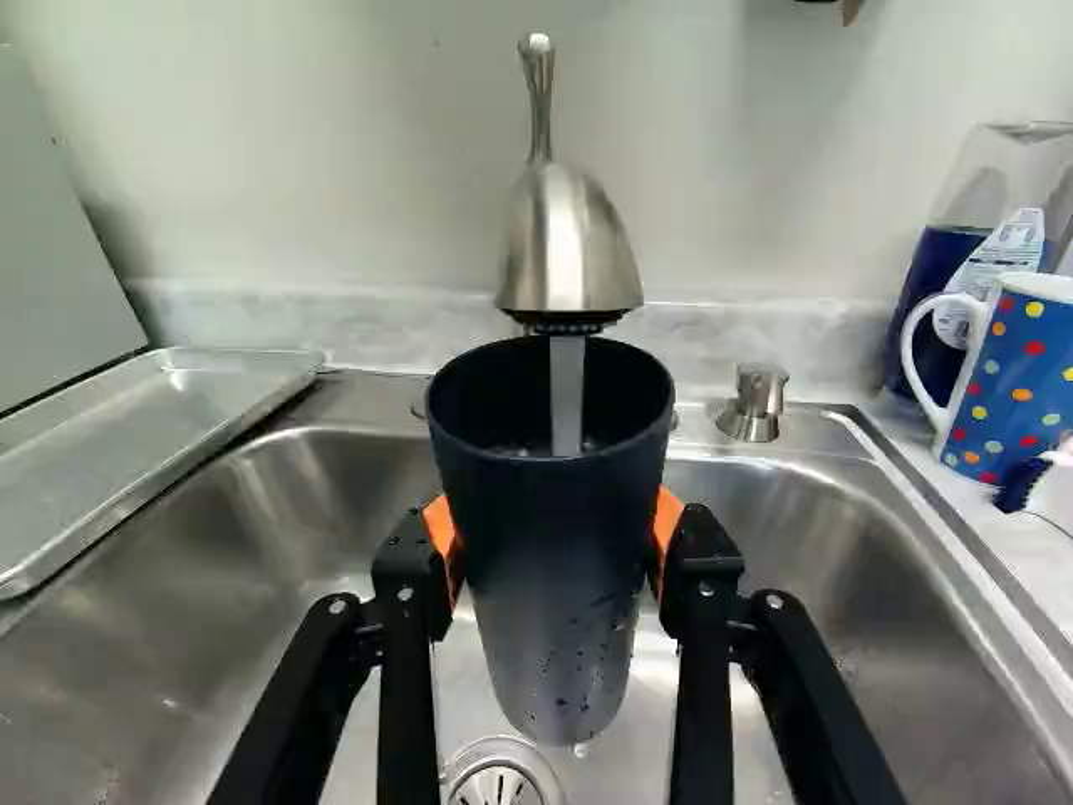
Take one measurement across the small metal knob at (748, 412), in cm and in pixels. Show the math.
True size: about 7.0 cm
Edge pixels: (744, 441), (758, 362)
Apparent size = sqrt((758 - 744)^2 + (441 - 362)^2) = 80 px
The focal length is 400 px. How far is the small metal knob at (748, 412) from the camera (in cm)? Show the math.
Distance = focal length * true size / apparent size = 400 * 7.0 / 80 = 35.0 cm
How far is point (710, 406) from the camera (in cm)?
40.0
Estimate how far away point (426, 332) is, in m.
0.457
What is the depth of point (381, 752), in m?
0.084
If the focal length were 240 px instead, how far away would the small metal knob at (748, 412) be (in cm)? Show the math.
Distance = focal length * true size / apparent size = 240 * 7.0 / 80 = 21.0 cm
